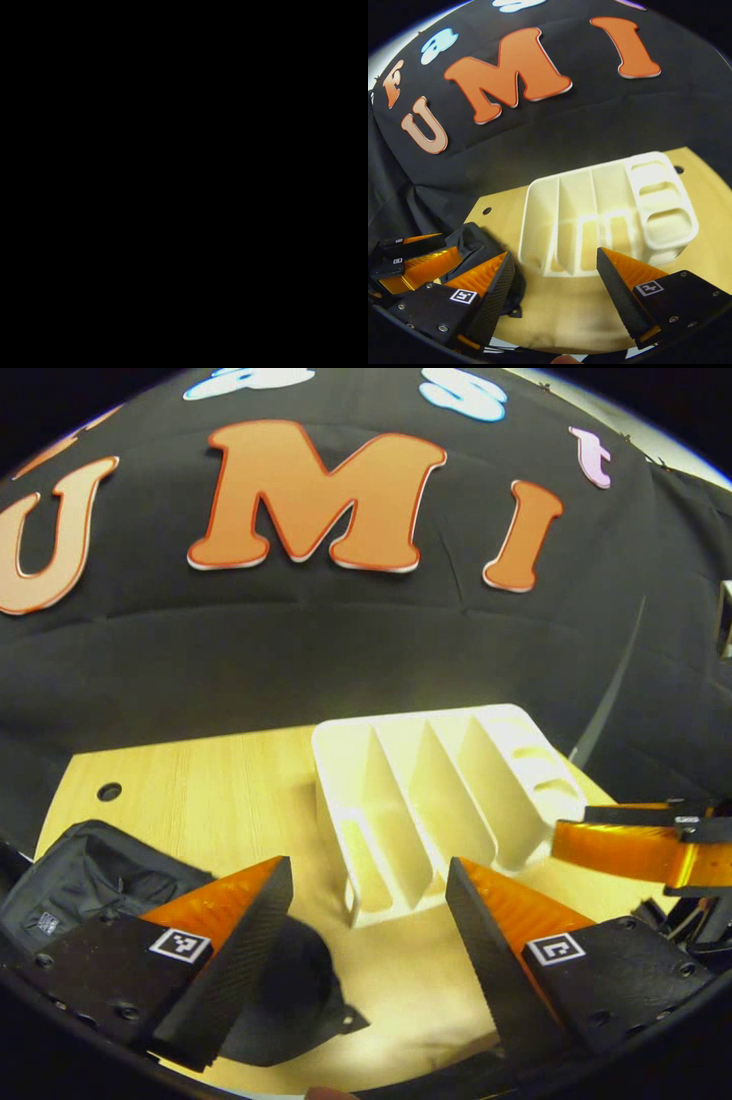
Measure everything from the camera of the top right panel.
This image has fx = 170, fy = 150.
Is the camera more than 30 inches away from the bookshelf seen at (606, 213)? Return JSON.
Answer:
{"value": false}
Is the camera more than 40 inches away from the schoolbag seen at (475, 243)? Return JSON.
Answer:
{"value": false}
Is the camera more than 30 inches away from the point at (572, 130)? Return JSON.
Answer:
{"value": false}
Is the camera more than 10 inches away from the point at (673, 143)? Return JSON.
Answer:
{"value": true}
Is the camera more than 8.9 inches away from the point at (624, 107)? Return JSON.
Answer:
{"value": true}
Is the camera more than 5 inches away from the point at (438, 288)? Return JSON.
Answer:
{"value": false}
